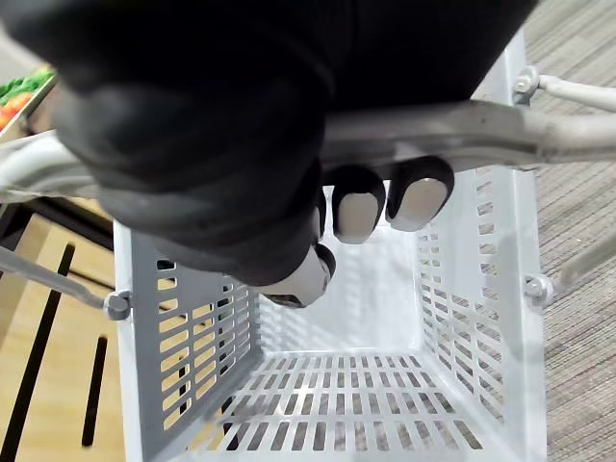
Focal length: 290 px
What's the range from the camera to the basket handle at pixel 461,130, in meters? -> 0.067 meters from the camera.
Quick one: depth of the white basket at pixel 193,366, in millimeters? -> Close to 247 millimeters.
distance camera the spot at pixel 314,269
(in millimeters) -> Maybe 94 millimeters.
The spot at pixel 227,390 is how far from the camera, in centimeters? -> It's about 28.0 centimeters away.
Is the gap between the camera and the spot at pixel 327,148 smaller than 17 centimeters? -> yep
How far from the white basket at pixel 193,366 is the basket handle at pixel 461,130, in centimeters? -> Best guess: 25.7 centimeters.
